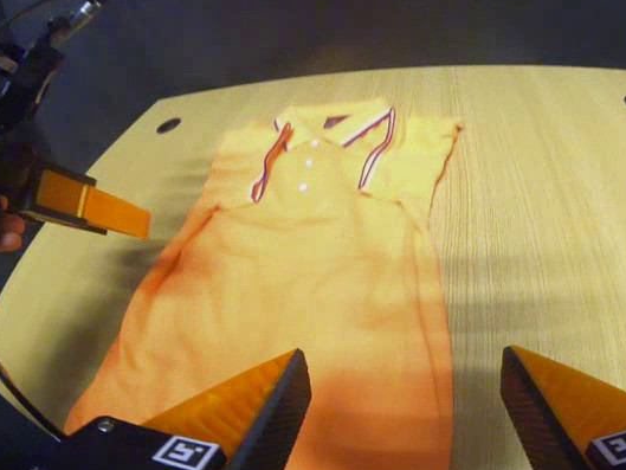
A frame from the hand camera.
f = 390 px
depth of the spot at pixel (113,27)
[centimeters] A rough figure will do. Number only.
60
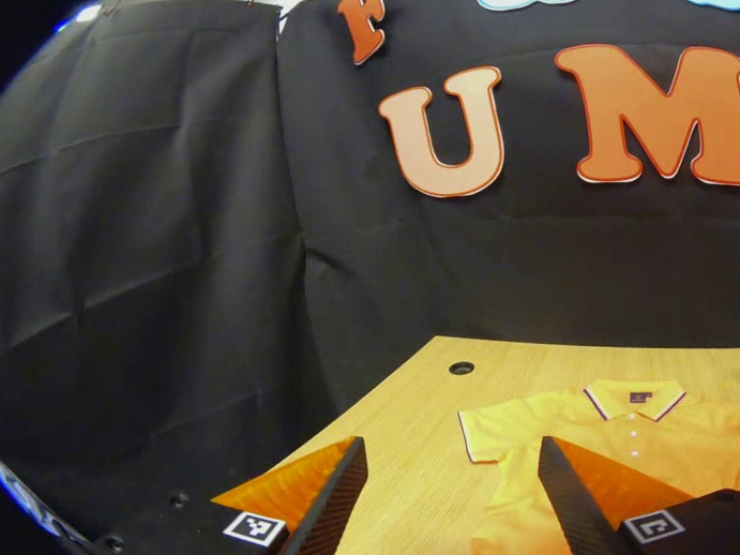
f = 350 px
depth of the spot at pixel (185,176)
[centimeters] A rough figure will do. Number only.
77
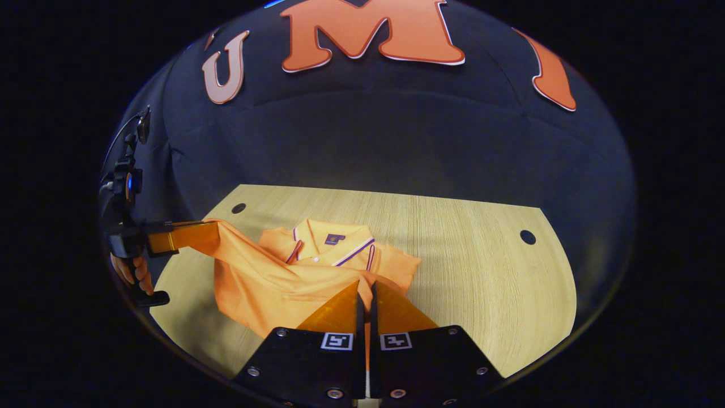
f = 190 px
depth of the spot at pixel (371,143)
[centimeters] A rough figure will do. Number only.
38
